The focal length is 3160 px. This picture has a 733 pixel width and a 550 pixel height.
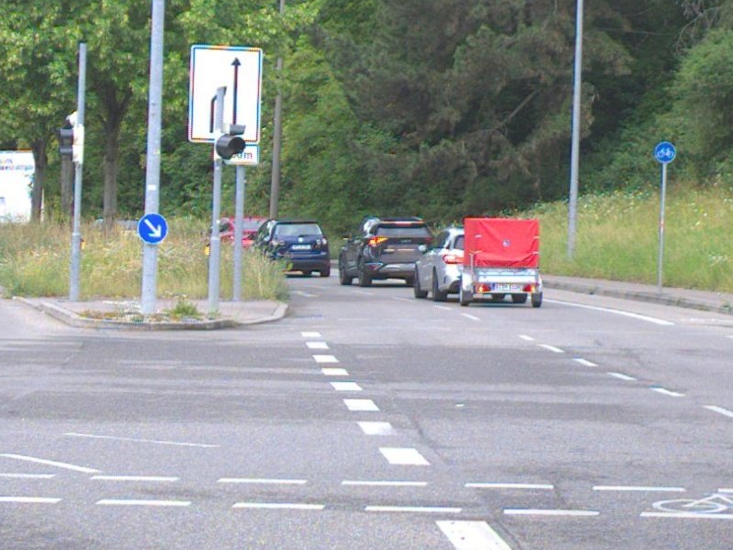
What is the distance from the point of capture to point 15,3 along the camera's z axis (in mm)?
61520

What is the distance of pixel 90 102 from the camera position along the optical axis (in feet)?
200

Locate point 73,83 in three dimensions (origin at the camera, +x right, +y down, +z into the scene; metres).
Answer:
(-5.69, -3.69, 61.22)

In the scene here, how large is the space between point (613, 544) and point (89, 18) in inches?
1886

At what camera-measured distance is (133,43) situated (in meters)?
60.8

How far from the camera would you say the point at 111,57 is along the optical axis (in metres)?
52.1

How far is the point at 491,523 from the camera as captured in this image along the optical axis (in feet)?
50.9

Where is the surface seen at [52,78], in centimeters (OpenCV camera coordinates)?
(-610, -377, 6115)

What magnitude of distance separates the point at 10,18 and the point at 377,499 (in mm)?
45439

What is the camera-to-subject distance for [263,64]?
53.5 m

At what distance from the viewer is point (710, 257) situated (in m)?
69.6

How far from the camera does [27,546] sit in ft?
46.2

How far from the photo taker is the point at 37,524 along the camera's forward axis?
15.0 meters

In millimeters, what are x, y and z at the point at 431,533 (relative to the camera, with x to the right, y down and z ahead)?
(309, 1214, 14977)
